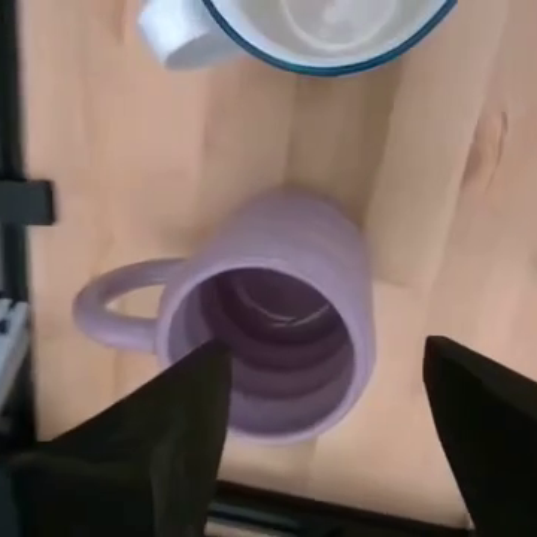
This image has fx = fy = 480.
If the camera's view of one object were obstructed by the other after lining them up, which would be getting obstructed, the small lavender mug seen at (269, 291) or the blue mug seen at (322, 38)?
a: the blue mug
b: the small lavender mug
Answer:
b
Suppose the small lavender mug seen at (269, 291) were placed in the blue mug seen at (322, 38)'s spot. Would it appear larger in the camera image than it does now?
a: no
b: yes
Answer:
b
